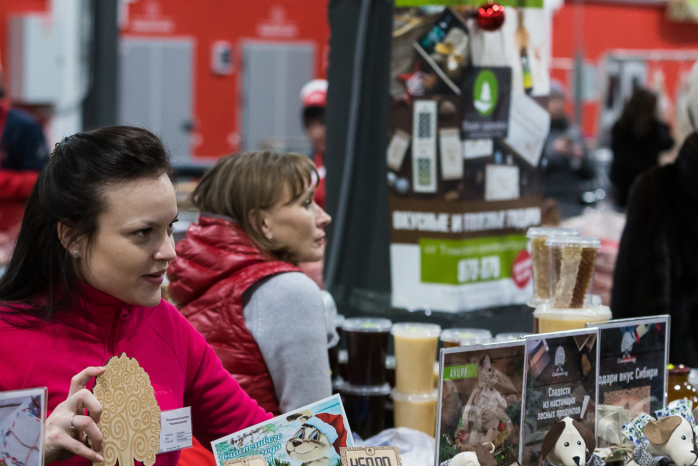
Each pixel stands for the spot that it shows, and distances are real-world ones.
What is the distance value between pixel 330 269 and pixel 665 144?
4694 millimetres

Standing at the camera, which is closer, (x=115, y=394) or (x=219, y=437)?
(x=115, y=394)

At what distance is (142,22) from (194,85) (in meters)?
0.85

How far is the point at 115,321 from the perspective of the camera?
81.2 inches

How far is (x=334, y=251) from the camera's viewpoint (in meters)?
3.71

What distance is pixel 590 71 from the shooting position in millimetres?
14854

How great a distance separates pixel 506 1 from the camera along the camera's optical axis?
352 centimetres

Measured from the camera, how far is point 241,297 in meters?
2.65

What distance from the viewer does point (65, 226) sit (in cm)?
201

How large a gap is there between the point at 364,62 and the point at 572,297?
126 cm

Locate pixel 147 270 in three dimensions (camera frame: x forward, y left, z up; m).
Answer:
(2.00, 0.33, -0.06)

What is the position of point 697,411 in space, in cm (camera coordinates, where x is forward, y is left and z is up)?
(241, -70, -36)

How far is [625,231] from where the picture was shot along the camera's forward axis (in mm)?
3485

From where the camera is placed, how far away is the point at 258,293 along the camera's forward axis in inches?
104

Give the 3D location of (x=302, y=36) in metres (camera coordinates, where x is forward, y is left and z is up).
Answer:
(13.55, 0.51, 2.18)

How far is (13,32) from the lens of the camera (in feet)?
36.5

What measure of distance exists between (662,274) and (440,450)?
1640 millimetres

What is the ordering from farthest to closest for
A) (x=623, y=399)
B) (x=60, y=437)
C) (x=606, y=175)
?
(x=606, y=175) > (x=623, y=399) > (x=60, y=437)

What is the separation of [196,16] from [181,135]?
1.23 metres

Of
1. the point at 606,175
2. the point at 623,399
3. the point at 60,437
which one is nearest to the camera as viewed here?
the point at 60,437

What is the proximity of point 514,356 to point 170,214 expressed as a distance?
619 millimetres

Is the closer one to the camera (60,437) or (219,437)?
(60,437)

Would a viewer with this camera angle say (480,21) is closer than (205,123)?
Yes
